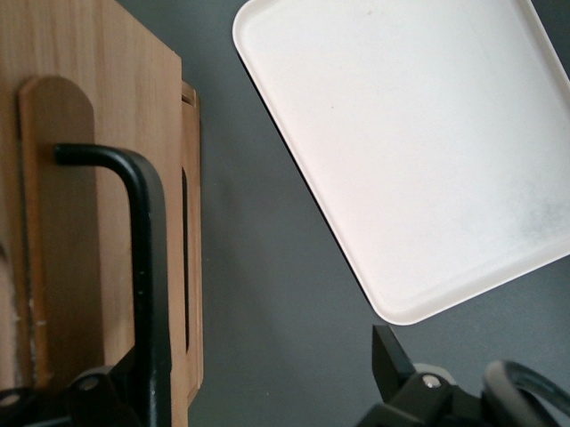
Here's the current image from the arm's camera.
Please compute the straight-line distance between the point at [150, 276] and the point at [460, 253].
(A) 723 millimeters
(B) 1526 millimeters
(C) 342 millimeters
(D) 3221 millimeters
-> C
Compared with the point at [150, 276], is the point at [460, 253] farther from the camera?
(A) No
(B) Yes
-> B
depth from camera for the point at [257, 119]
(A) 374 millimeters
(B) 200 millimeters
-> A
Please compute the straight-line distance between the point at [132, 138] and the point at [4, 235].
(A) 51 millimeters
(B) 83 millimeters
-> B
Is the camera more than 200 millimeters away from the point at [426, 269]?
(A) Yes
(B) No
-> A
